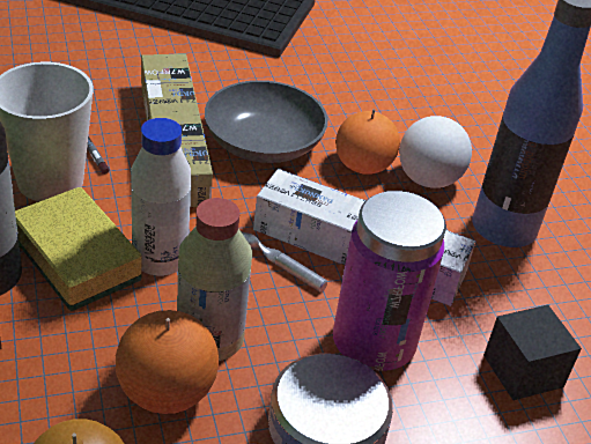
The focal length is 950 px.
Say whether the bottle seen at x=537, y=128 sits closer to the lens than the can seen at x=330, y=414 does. Nope.
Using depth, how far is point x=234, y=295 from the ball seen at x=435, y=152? That's roughly 27.1 cm.
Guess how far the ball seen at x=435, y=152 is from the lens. It's roughly 85.6 cm from the lens.
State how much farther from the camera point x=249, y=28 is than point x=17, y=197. Close to 22.0 cm.
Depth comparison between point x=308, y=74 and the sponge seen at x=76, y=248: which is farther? Point x=308, y=74 is further away.
